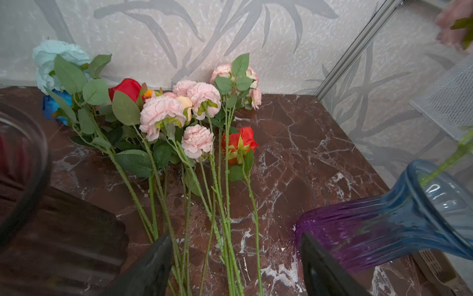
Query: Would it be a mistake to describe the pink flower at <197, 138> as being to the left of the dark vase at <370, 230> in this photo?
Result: No
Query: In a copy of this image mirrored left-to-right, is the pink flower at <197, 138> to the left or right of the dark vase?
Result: Right
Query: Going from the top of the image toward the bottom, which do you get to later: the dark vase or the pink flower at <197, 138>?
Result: The dark vase
